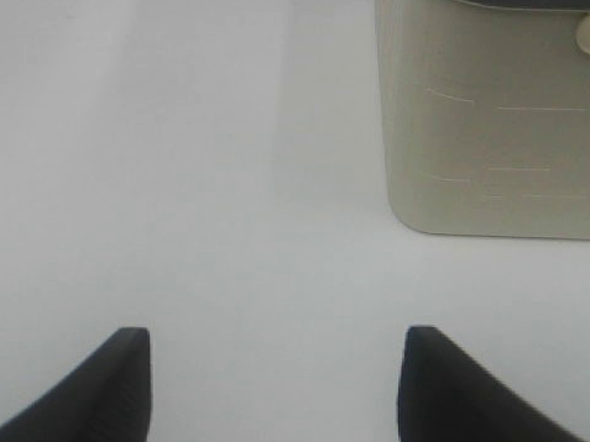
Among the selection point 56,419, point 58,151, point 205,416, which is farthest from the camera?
point 58,151

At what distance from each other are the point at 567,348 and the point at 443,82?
0.185 meters

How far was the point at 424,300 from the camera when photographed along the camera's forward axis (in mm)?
408

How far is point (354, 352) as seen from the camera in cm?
38.3

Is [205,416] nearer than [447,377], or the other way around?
[447,377]

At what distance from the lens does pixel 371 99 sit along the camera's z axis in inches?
21.12

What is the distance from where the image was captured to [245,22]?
60.9 centimetres

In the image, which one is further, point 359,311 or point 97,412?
point 359,311

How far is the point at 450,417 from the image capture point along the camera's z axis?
0.095m

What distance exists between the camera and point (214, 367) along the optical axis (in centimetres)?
37.4

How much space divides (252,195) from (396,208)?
106 millimetres

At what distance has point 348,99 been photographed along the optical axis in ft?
1.758

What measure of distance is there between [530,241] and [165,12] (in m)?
0.410

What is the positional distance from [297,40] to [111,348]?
0.526m

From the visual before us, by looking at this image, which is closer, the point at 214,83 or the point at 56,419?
the point at 56,419

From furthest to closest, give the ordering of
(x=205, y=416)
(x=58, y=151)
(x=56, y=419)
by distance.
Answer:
(x=58, y=151), (x=205, y=416), (x=56, y=419)

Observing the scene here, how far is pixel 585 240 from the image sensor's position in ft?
1.437

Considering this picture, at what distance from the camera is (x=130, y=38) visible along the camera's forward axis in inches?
23.14

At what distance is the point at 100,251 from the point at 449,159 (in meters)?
0.241

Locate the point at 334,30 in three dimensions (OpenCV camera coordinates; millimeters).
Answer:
(38, -186, 603)

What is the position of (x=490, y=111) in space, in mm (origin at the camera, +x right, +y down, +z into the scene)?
(105, -59, 336)

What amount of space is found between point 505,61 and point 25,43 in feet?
1.509

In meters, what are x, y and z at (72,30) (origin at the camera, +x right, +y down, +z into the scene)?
(-0.216, -0.186, 0.596)
